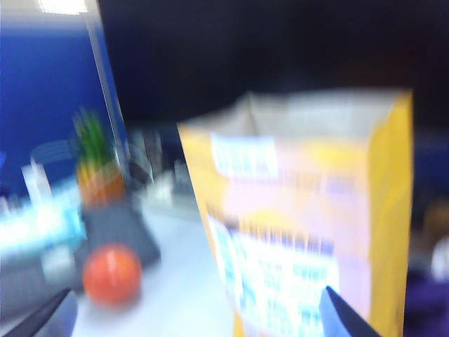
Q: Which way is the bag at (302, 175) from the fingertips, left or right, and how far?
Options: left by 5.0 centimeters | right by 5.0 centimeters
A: right by 5.0 centimeters
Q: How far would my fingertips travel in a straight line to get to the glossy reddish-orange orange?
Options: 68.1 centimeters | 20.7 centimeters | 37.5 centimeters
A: 37.5 centimeters
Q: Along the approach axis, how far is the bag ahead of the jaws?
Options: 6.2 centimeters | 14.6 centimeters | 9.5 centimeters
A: 9.5 centimeters
